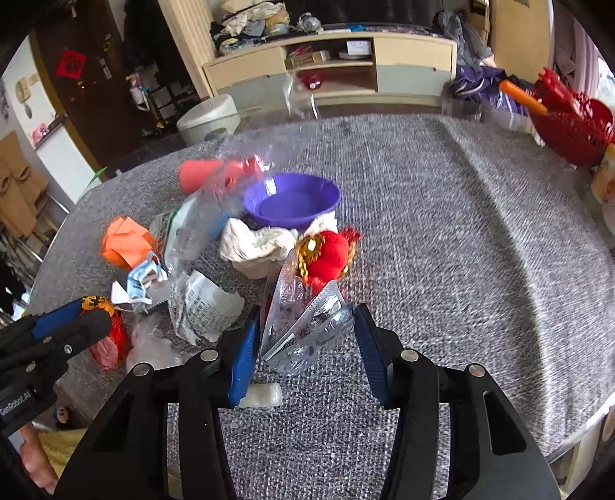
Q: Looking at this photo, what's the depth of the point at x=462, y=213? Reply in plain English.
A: Close to 166 mm.
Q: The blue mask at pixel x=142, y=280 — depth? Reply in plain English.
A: It's 126 mm away.
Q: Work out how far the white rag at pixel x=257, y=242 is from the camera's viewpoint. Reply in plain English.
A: About 129 mm from the camera.
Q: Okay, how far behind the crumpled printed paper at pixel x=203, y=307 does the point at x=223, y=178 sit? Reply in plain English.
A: Around 85 mm deeper.
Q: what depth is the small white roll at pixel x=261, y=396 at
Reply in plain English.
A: Maybe 112 mm.
